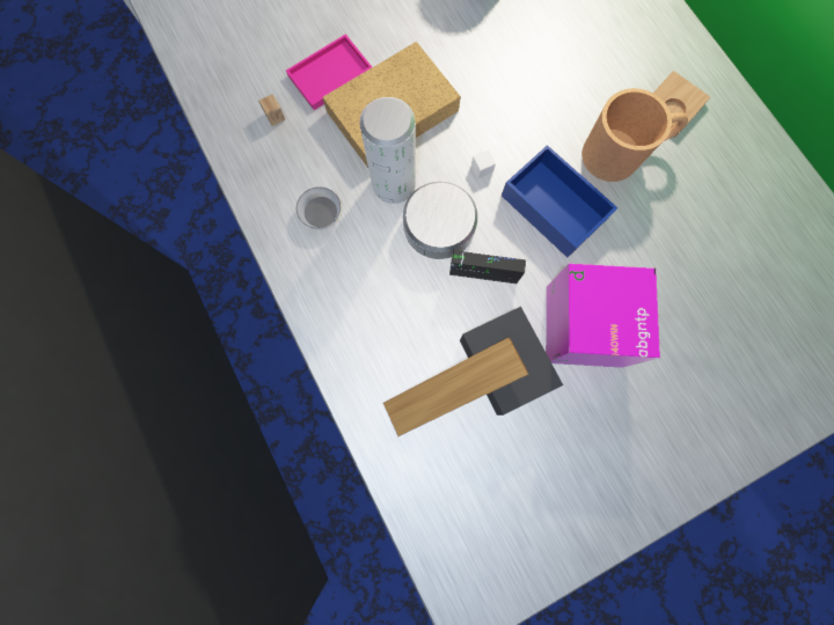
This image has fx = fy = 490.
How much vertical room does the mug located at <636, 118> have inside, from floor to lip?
7cm.
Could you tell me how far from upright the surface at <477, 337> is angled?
90 degrees.
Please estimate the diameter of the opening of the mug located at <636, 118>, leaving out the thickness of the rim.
7cm.
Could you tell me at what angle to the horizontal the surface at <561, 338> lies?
90 degrees.
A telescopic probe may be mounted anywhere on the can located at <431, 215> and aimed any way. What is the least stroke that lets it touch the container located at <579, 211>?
4cm.
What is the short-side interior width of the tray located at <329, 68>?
5cm.
